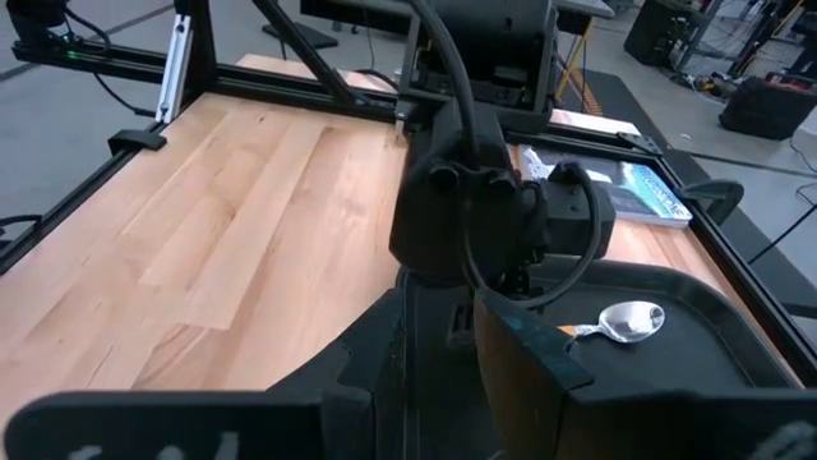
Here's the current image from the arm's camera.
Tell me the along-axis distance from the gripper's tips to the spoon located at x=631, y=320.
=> approx. 10.0 in
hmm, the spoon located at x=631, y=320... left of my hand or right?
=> right
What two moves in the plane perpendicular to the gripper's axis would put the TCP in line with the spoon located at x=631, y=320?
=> right 8.3 in, down 6.6 in
